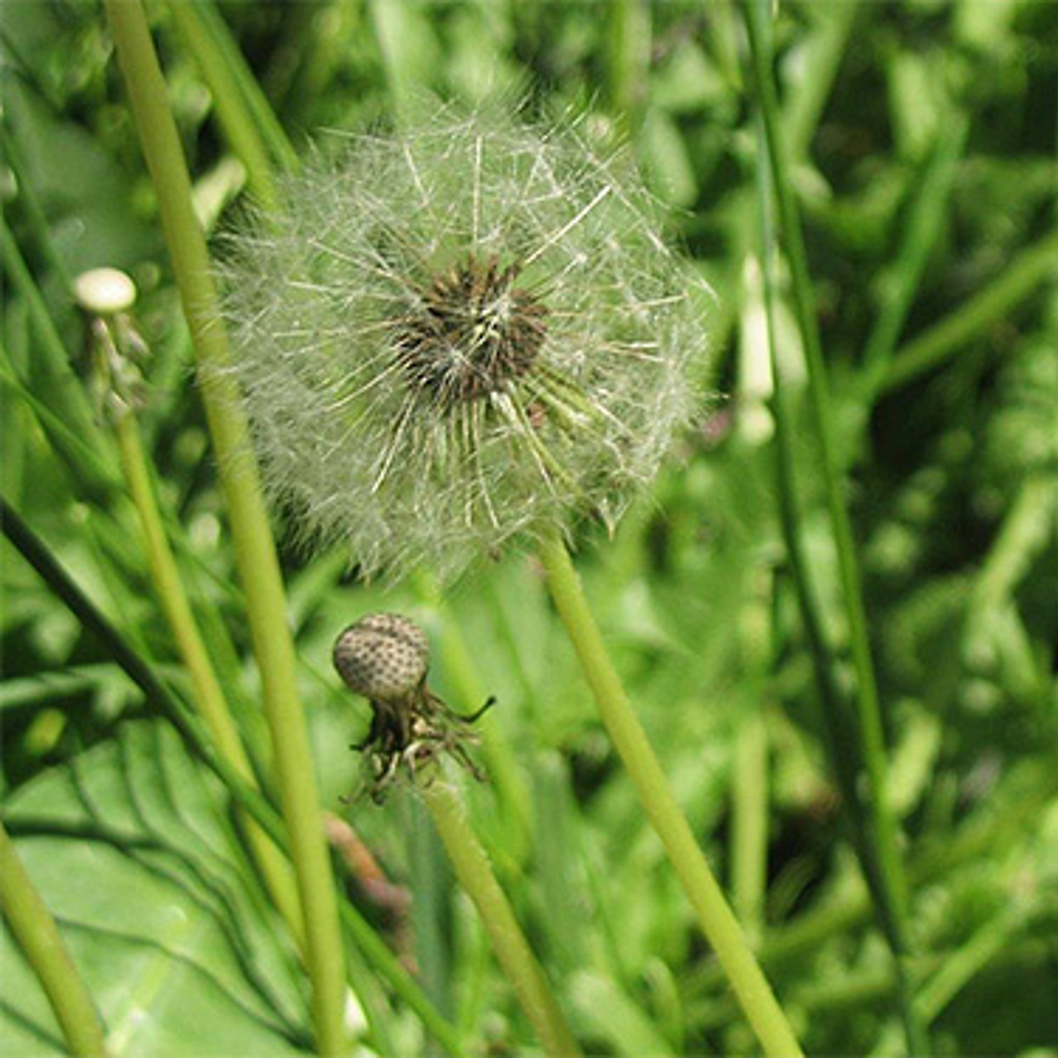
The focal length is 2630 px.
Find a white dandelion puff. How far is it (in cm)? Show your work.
Pixel: (461, 339)
Endpoints: (252, 407), (686, 266)
Span in pixels = sqrt((686 - 252)**2 + (407 - 266)**2) = 456 px
Physical span ~ 4.5 cm
Depth = focal length * physical span / span in pixels = 2630 * 4.5 / 456 = 26.0 cm
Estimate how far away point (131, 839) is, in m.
0.322
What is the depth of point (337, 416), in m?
0.257
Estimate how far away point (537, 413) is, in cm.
24.9
